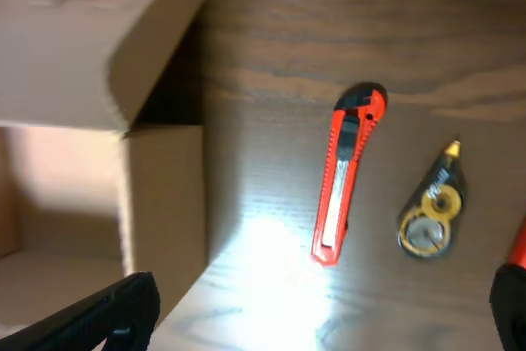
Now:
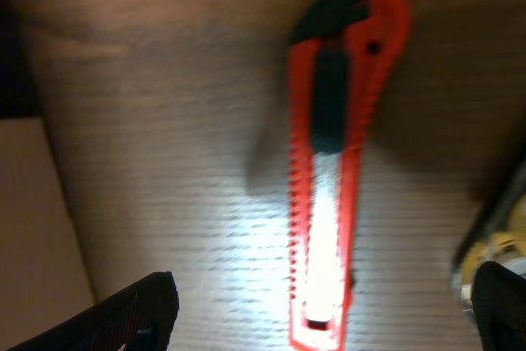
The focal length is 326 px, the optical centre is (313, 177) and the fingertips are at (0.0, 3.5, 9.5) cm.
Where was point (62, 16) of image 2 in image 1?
[225, 79]
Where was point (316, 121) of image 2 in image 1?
[340, 145]
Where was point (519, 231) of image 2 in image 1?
[425, 206]
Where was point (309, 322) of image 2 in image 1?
[322, 245]
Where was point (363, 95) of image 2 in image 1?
[362, 136]
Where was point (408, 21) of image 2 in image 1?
[384, 108]
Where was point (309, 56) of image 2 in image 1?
[341, 116]
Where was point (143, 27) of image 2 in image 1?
[264, 90]
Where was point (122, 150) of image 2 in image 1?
[240, 146]
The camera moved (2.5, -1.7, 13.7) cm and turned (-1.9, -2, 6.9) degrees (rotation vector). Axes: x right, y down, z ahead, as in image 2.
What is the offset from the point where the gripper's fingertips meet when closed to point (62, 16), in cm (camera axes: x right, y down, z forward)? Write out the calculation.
Same point in image 1: (225, 79)
Lens distortion: small
Without the rotation = (225, 79) rotated by (1.9, 2, -6.9) degrees = (225, 79)
Shift in x = 225 − 62 = 163 px
Pixels from centre = 225 − 313 = -88 px
Depth = (focal length × move right − pixels from centre × move ahead) / shift = (326 × 2.5 − (-88) × 13.7) / 163 = (815 − (-1205.6)) / 163 = 2020.6 / 163 = 12.4 cm
Right of the camera ≈ -9.7 cm
Down from the camera ≈ -6.2 cm
From the fingertips = (right, down, depth) − fingertips = (-9.7, -6.2, 12.4) − (0.0, 3.5, 9.5) = (-9.7, -9.7, 2.9) cm
Is that point where the fingertips would close? no
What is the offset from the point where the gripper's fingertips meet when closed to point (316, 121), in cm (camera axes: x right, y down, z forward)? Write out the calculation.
Same point in image 1: (340, 145)
Lens distortion: small
Without the rotation = (340, 145) rotated by (1.9, 2, -6.9) degrees = (347, 130)
Shift in x = 347 − 316 = 31 px
Pixels from centre = 347 − 313 = 34 px
Depth = (focal length × move right − pixels from centre × move ahead) / shift = (326 × 2.5 − 34 × 13.7) / 31 = (815 − 465.8) / 31 = 349.2 / 31 = 11.3 cm
Right of the camera = (x − centre x) × depth / focal length = (316 − 313) × 11.3 / 326 = 0.1 cm
Down from the camera = (y − centre y) × depth / focal length = (121 − 177) × 11.3 / 326 = -1.9 cm
From the fingertips = (right, down, depth) − fingertips = (0.1, -1.9, 11.3) − (0.0, 3.5, 9.5) = (0.1, -5.4, 1.8) cm
Is that point where the fingertips would close? no
